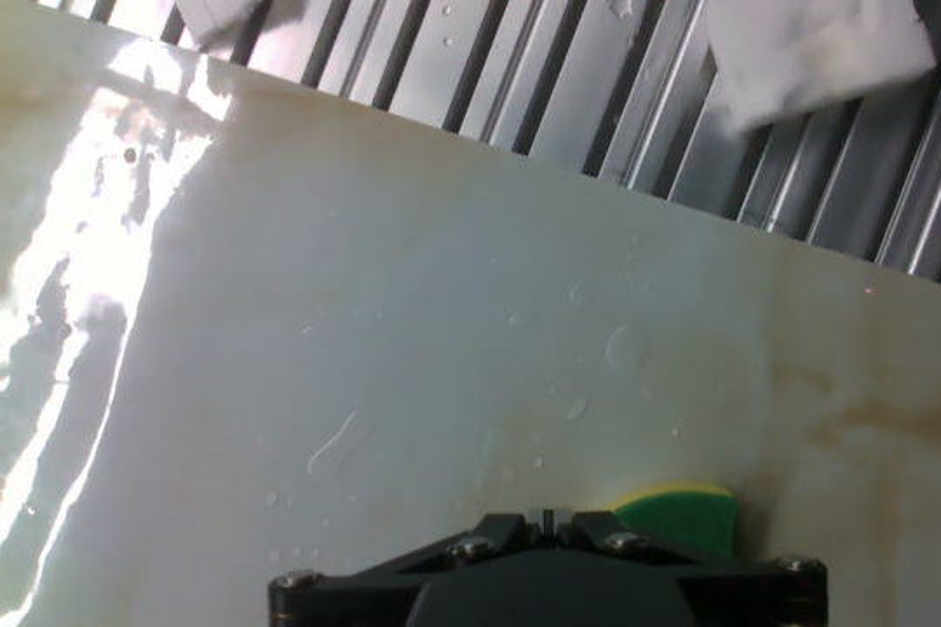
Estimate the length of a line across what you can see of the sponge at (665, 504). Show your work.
Physical size ≈ 5.8 cm
Endpoints: (629, 494), (732, 525)
Size in pixels = √((732 − 629)² + (525 − 494)²) = 108 px
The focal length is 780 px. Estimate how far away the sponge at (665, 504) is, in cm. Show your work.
Depth = focal length × physical size ÷ size in pixels = 780 × 5.8 ÷ 108 = 41.9 cm
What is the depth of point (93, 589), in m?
0.423
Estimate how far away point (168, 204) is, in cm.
42.6
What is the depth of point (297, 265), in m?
0.428
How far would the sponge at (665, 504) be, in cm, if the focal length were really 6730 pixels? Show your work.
Depth = focal length × physical size ÷ size in pixels = 6730 × 5.8 ÷ 108 = 361.4 cm
